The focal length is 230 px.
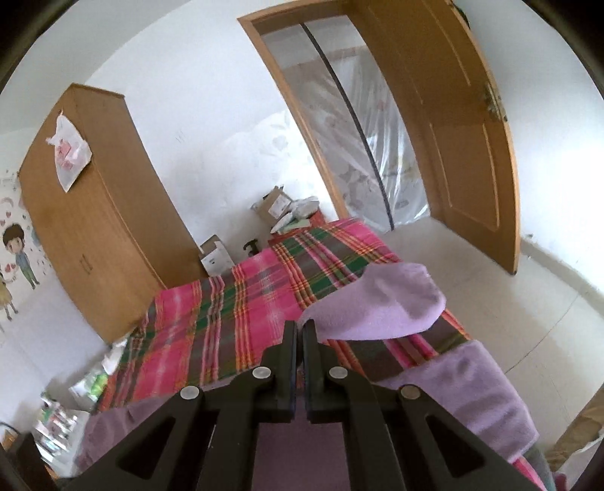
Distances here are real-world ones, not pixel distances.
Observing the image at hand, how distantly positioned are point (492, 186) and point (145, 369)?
60.80 inches

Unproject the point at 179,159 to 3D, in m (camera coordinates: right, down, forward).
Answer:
(-0.765, -0.676, 1.227)

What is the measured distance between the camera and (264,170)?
51.96 inches

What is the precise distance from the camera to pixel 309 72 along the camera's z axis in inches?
49.47

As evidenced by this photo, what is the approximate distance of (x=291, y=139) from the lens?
4.090 feet

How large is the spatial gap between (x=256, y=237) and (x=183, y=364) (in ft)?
3.936

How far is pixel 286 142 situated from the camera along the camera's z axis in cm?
125.3

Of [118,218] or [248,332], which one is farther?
[118,218]

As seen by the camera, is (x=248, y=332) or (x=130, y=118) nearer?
(x=248, y=332)

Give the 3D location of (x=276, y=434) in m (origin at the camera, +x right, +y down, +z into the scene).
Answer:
(-0.024, 0.174, 0.193)

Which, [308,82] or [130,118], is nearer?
[130,118]

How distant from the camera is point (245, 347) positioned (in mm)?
347

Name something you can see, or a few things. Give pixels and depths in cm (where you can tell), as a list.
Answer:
- open wooden door (453, 125): 88.8 cm
- plaid bed cover (234, 321): 42.6 cm
- wooden wardrobe (94, 219)
- purple garment (381, 306): 13.8 cm

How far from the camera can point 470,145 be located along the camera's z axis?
844mm

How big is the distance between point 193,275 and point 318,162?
102.0cm

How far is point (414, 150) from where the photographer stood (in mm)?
1492

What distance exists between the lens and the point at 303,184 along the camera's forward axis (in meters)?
1.376

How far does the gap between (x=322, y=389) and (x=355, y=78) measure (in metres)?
1.947
